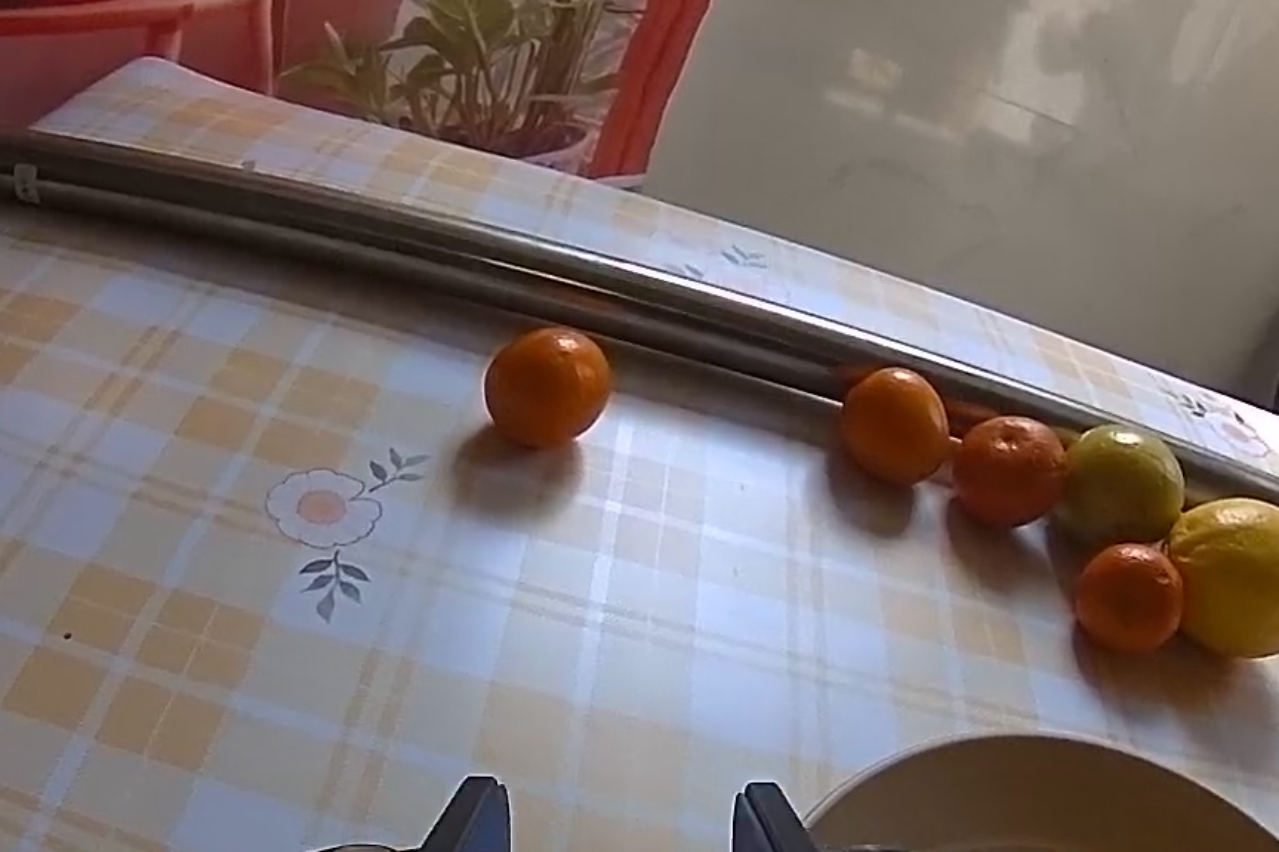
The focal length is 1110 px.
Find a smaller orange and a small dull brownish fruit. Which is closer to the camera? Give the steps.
Smaller orange: pixel (548, 380), depth: about 31.8 cm
Small dull brownish fruit: pixel (894, 420), depth: about 35.8 cm
Depths: 31.8 < 35.8
Closer to the camera: smaller orange
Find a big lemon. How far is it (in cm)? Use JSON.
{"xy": [1247, 561], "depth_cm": 32.3}
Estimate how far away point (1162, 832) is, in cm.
25.7
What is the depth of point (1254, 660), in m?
0.360
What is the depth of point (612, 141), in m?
1.191
